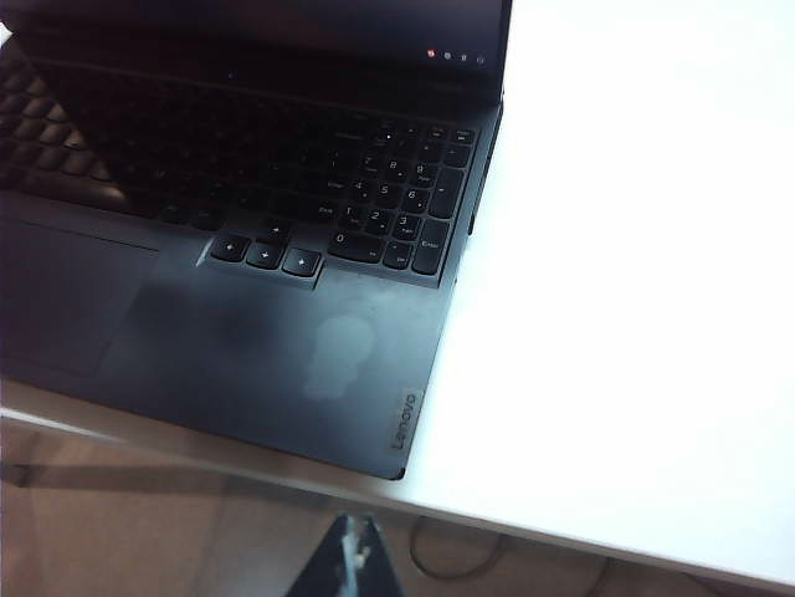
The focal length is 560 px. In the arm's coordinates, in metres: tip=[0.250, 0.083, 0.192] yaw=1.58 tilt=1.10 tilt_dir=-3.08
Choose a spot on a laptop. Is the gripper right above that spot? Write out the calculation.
Laptop: pixel (241, 180)
Spot straight below the gripper: (422, 595)
Error right in the image ≈ -0.105 m
Error up in the image ≈ 0.209 m
Image right, in the arm's axes = (cos(yaw), sin(yaw)) = (cos(1.58), sin(1.58)) = (-0.009, 1.000)
Image up, in the arm's axes = (-sin(yaw), cos(yaw)) = (-1.000, -0.009)
Move = error right × image right + error up × image up = -0.105 × (-0.009, 1.000) + 0.209 × (-1.000, -0.009) = (-0.208, -0.107) m
Target = tip + move = (0.250, 0.083) + (-0.208, -0.107) = (0.042, -0.024) m
Distance to move = √((-0.208)² + (-0.107)²) = 0.234 m
Lined up (within 0.02 m)? 0.234 ≥ 0.02, so no
